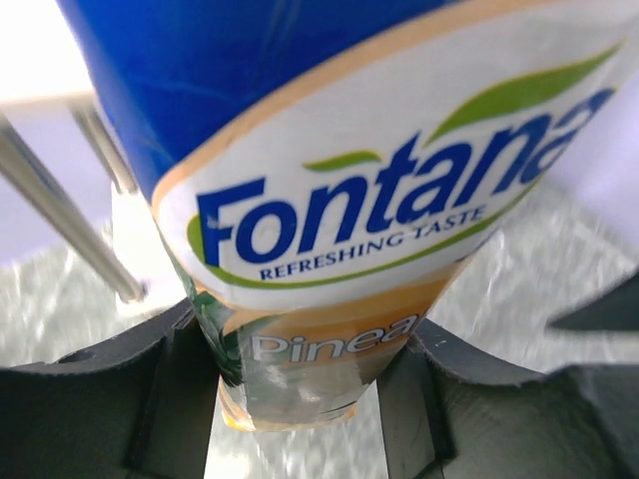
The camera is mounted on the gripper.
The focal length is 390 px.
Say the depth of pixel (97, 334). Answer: 48.3 centimetres
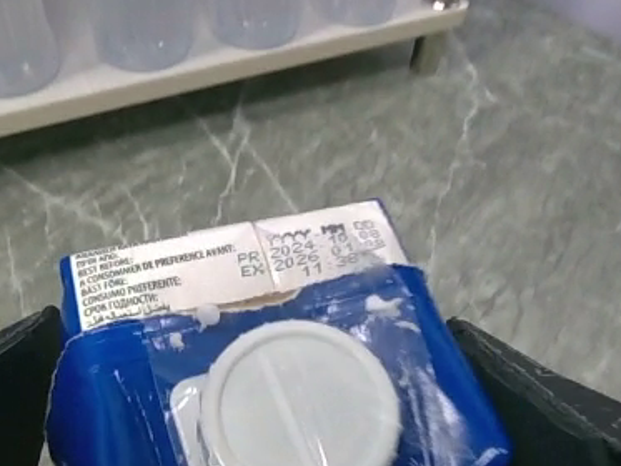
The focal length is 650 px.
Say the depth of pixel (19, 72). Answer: 39.2 centimetres
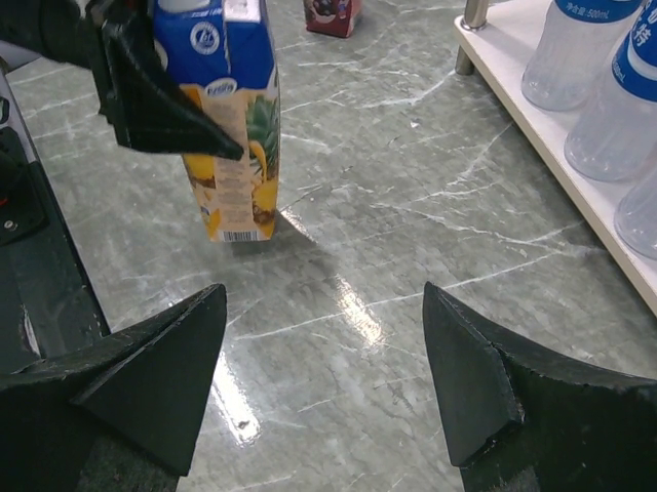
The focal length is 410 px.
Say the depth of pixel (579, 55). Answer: 34.7 centimetres
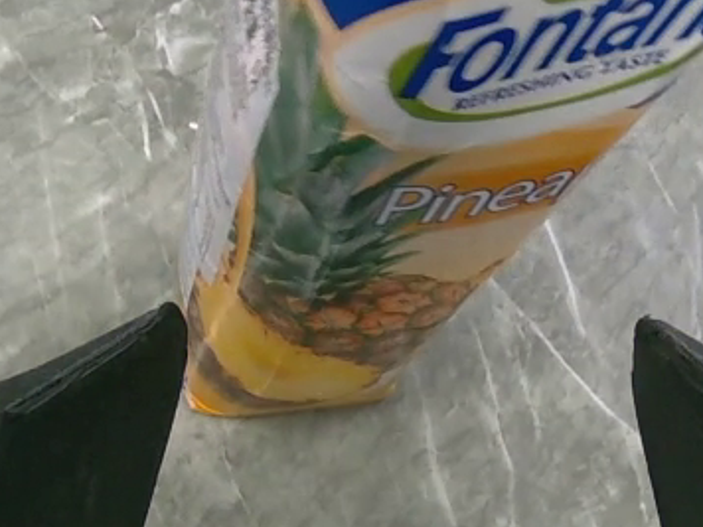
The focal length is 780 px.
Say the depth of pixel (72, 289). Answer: 25.8 centimetres
